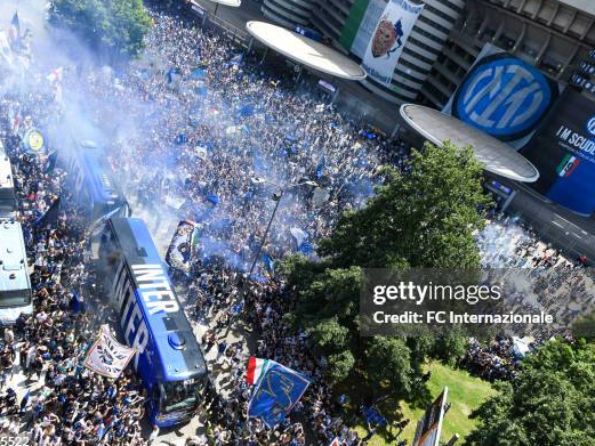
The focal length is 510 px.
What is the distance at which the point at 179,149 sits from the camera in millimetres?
36697

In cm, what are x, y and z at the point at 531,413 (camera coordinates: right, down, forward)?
(775, 631, 1682)

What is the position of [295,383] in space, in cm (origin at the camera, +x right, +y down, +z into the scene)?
(-8, 611, 1928)

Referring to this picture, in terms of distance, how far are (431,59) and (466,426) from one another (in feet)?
180

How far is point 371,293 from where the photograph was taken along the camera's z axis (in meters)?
23.1

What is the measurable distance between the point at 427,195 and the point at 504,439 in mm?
10248

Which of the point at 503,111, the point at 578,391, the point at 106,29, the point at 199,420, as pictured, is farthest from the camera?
the point at 503,111

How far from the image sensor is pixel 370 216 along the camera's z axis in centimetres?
2472

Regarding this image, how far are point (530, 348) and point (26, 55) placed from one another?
149ft

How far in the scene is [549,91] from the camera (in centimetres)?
5498

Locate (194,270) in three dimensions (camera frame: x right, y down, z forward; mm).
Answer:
(-5592, 2610, 27658)

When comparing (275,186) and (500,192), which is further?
(500,192)

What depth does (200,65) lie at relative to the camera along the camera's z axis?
51856 millimetres

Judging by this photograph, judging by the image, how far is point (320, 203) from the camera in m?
37.5

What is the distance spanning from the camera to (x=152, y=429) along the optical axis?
19265 millimetres

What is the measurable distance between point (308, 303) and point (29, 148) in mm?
18448

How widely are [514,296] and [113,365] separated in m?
27.9

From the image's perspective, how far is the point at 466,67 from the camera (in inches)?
2609

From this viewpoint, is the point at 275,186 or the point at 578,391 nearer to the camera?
the point at 578,391

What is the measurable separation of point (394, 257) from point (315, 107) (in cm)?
3534

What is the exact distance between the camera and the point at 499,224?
45237 millimetres

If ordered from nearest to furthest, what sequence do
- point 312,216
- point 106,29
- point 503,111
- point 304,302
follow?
point 304,302 → point 312,216 → point 106,29 → point 503,111

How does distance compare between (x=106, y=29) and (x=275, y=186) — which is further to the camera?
(x=106, y=29)
